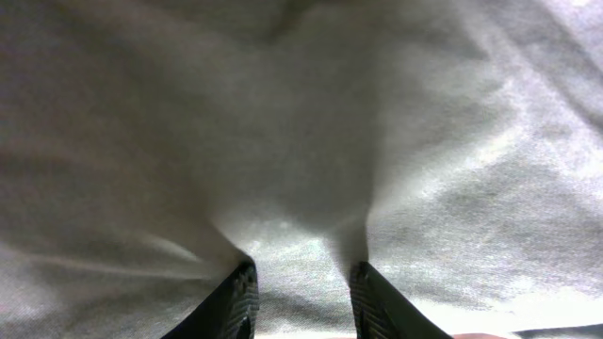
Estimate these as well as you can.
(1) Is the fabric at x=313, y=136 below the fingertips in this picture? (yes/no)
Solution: no
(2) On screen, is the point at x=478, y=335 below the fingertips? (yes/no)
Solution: yes
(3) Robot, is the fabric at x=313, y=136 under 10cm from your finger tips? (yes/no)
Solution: yes
